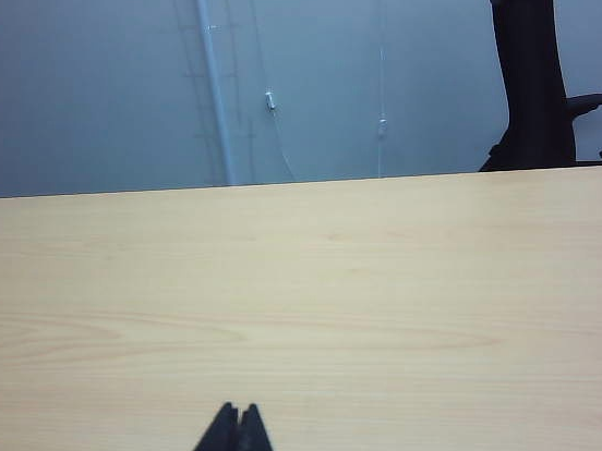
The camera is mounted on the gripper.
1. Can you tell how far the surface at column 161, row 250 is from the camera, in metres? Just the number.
0.586
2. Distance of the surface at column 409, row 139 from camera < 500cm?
Yes.
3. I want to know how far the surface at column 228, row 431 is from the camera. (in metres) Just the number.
0.088
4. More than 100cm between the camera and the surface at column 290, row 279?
No.
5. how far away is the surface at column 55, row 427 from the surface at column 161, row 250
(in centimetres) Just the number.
27.2
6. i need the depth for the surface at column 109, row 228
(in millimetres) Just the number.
666
